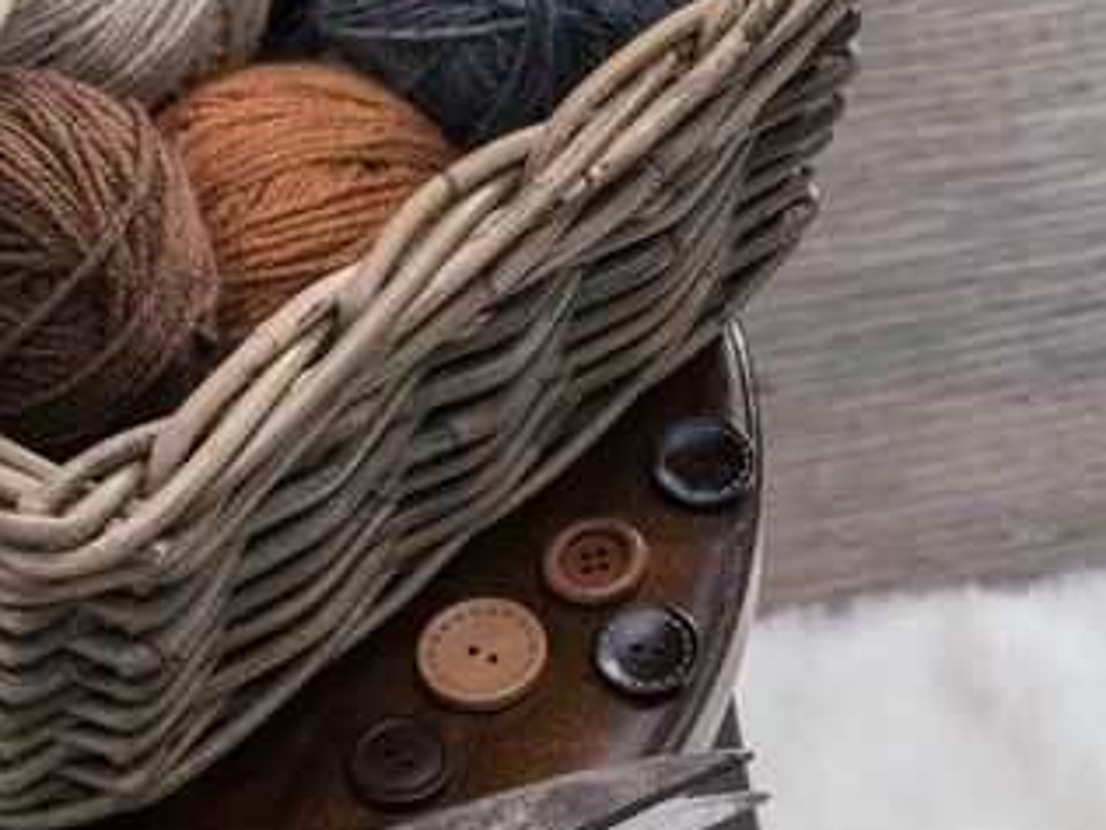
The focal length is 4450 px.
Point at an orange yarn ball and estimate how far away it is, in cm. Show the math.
Location: (299, 176)
Endpoints: (218, 337), (386, 89)
Size in pixels = √((386 − 218)² + (337 − 89)²) = 300 px
Physical size ≈ 6.4 cm
Depth = focal length × physical size / size in pixels = 4450 × 6.4 / 300 = 94.9 cm
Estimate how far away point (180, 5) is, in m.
0.968
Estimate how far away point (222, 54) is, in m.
0.992
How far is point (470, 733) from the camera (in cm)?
96.8
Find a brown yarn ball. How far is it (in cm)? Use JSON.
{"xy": [36, 264], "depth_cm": 90.4}
